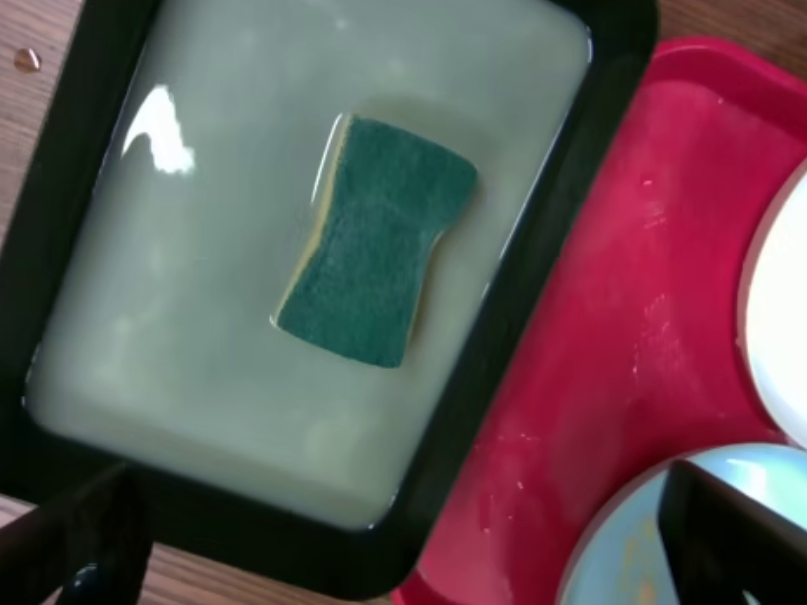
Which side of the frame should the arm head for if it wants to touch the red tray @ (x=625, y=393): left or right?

right

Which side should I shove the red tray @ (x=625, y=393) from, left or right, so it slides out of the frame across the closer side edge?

left

